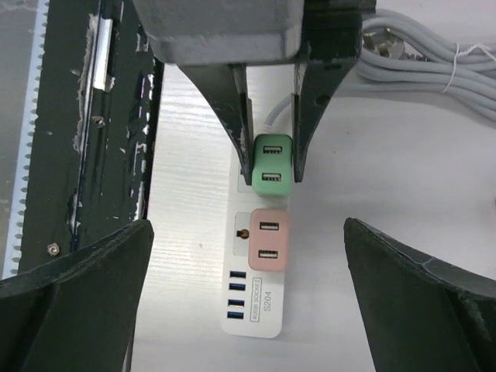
1. How far is the fingertip position from the white socket strip at (252, 288)? Round it. Tell me briefly.
Looks like 13 cm.
2. How far does the hand need to go straight ahead to be even with the green plug at (272, 146)? Round it. Tell me briefly.
8 cm forward.
3. Are you pointing at the green plug at (272, 146) closely enough that the miss is under 1 cm?
Nope.
